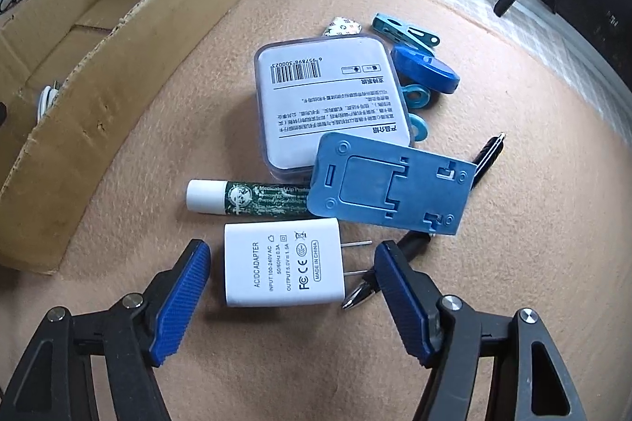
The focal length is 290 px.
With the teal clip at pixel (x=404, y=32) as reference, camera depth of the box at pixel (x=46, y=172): closer.
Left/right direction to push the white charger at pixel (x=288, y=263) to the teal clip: right.
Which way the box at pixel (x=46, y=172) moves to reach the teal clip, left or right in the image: right.
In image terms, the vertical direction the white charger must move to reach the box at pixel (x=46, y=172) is up.
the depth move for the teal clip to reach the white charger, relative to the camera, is closer
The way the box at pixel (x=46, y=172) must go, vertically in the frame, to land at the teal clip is up.
